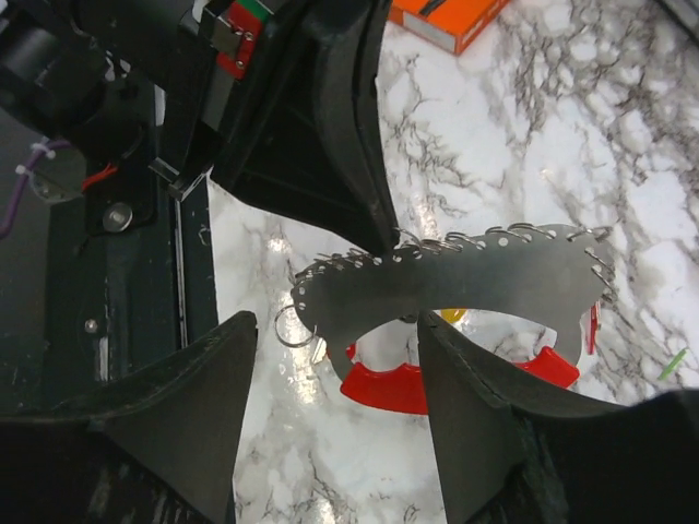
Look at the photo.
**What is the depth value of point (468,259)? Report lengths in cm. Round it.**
20 cm

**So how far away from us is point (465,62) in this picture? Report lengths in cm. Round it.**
39 cm

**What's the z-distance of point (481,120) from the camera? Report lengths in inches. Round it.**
15 in

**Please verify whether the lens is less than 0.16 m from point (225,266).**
no

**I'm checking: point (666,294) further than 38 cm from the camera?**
no

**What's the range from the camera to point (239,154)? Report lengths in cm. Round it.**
15 cm

